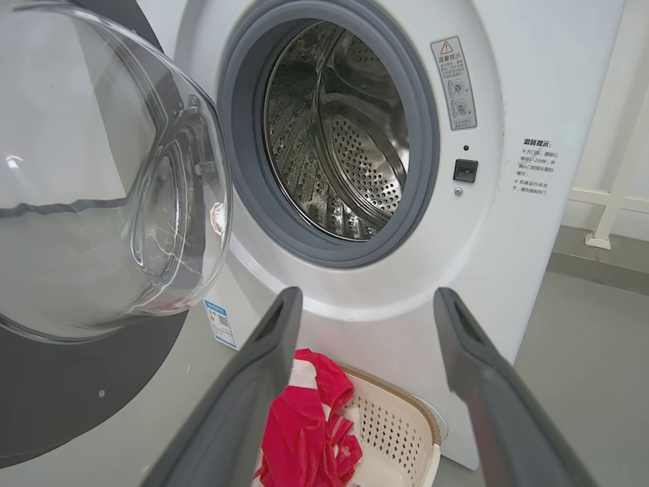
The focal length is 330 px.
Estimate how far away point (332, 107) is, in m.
0.789
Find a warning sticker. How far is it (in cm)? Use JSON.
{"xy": [454, 85], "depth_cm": 31.8}
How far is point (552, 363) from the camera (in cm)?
75.4
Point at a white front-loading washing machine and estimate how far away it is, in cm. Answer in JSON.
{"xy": [533, 81], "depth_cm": 27.1}
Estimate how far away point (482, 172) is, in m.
0.339
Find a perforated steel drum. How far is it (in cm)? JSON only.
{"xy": [337, 135], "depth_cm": 82.1}
